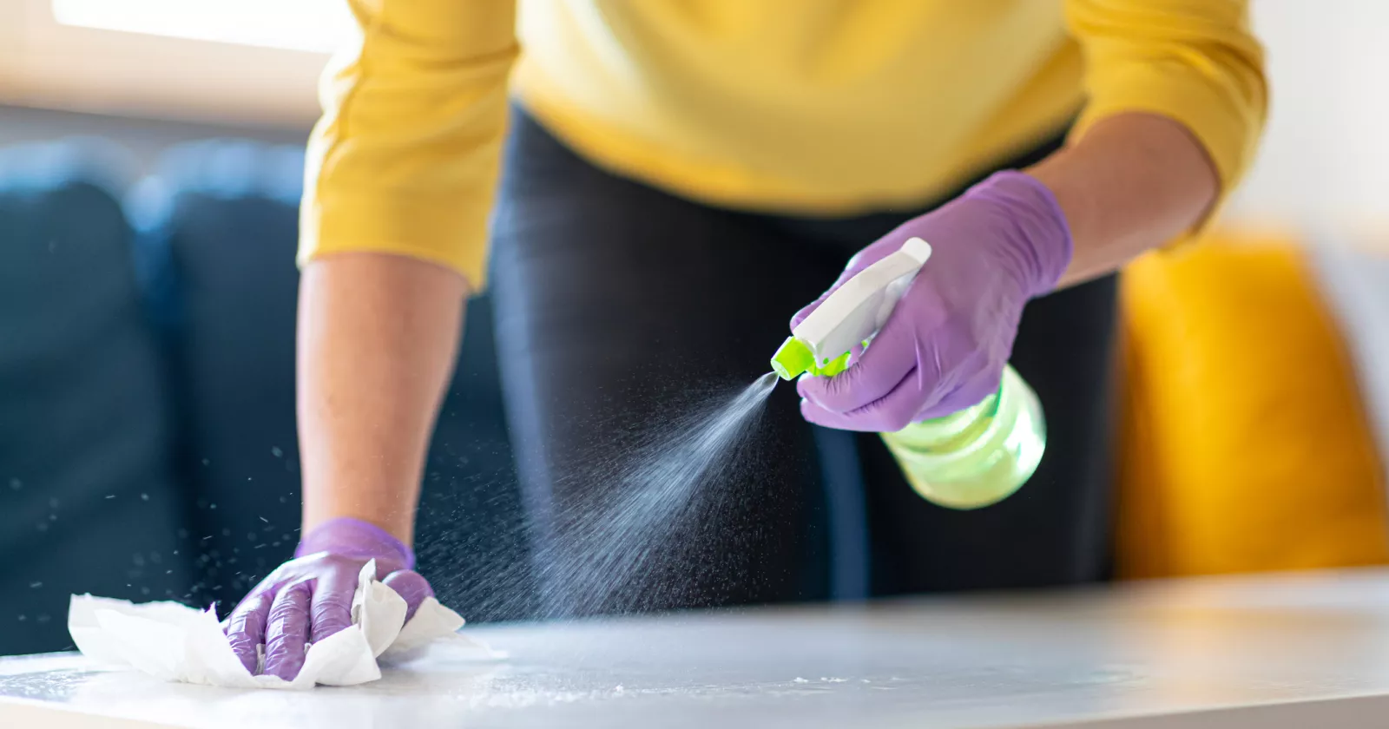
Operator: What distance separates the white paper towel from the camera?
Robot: 36 in
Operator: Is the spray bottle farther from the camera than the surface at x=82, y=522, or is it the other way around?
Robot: The surface at x=82, y=522
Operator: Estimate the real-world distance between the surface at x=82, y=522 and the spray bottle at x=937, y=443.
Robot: 35 in
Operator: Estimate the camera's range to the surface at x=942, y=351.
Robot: 39 in
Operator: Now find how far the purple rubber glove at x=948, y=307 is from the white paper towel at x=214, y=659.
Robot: 17 in
